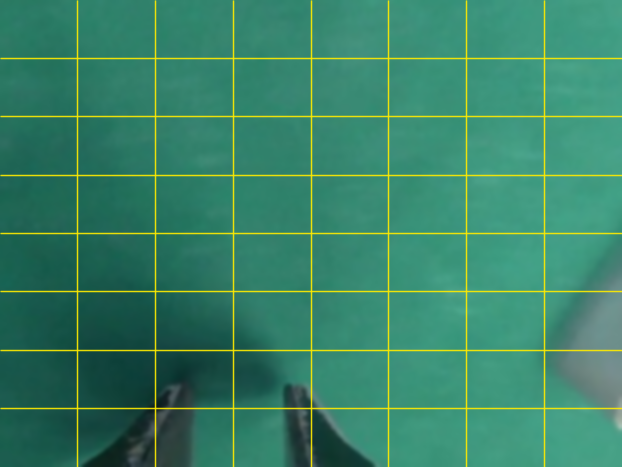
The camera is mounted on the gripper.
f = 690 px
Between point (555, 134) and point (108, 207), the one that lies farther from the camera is point (555, 134).
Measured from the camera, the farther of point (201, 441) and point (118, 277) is point (201, 441).
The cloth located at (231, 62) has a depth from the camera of 0.12 metres.
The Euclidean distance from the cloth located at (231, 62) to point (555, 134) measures 0.09 metres.
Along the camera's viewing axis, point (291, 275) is 0.15 metres out.
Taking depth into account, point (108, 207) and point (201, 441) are 0.06 metres apart.
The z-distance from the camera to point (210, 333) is 0.14 metres.
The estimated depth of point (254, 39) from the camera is 0.12 metres.
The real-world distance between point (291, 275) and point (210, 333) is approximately 0.02 metres.
